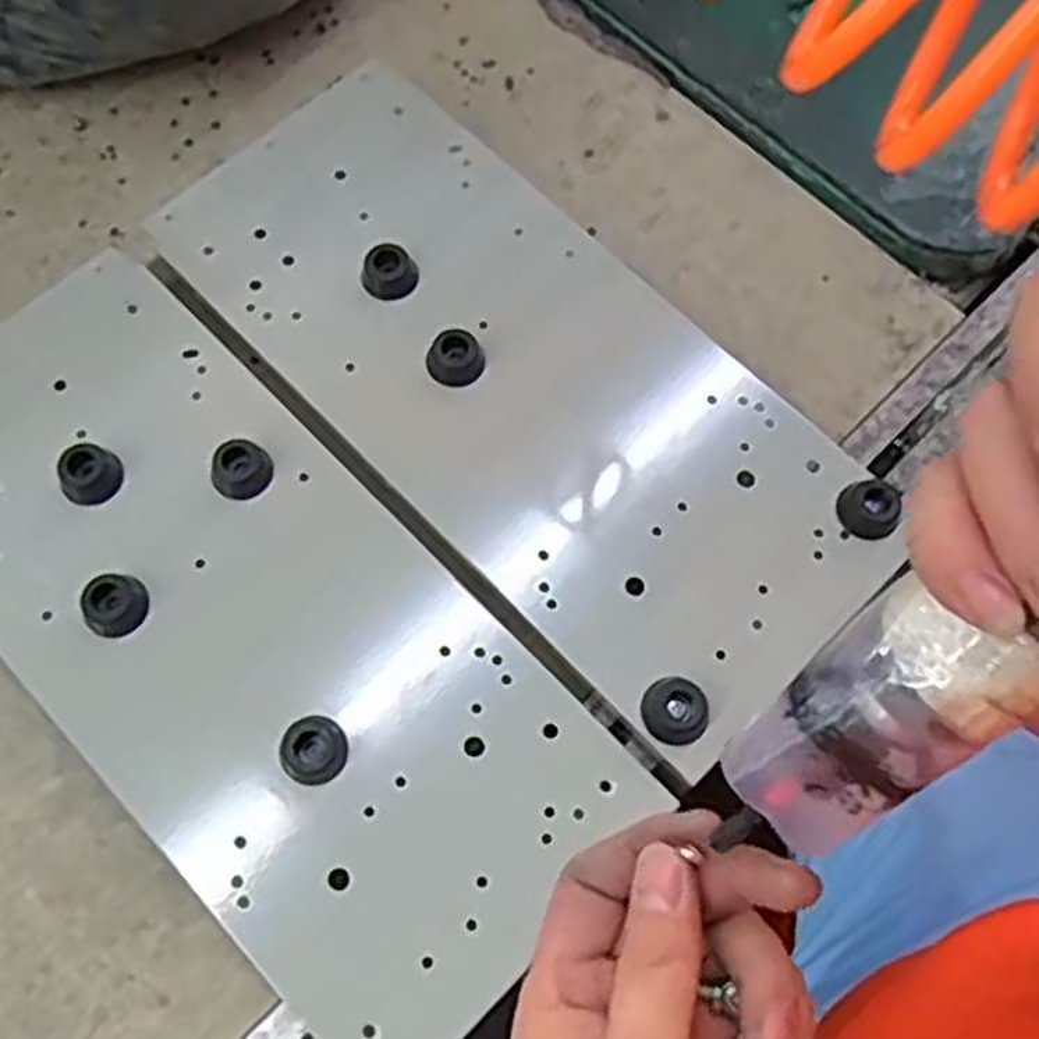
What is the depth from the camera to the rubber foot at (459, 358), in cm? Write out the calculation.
Edge pixels: (425, 358), (486, 358)
Actual span parallel to the image plane: about 2.6 cm
Span in the image = 486 - 425 = 61 px
Focal length: about 1030 px
Depth = focal length * actual span / span in the image = 1030 * 2.6 / 61 = 43.9 cm
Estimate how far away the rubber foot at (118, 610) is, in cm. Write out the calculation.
Edge pixels: (80, 605), (149, 605)
Actual span parallel to the image plane: about 2.7 cm
Span in the image = 149 - 80 = 69 px
Depth = focal length * actual span / span in the image = 1030 * 2.7 / 69 = 40.3 cm
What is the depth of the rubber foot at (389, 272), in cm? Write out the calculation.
Edge pixels: (389, 242), (389, 301)
Actual span parallel to the image plane: about 2.6 cm
Span in the image = 301 - 242 = 59 px
Depth = focal length * actual span / span in the image = 1030 * 2.6 / 59 = 45.4 cm
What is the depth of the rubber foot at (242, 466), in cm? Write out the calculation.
Edge pixels: (211, 470), (273, 470)
Actual span parallel to the image plane: about 2.6 cm
Span in the image = 273 - 211 = 62 px
Depth = focal length * actual span / span in the image = 1030 * 2.6 / 62 = 43.2 cm
